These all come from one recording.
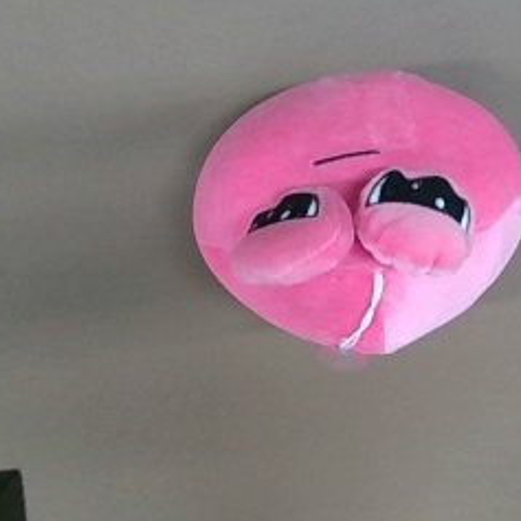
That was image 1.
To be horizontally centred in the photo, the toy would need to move left.
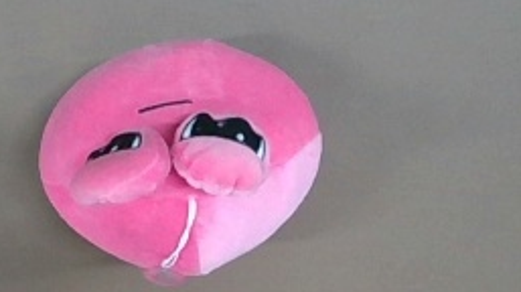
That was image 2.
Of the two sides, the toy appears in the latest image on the left.
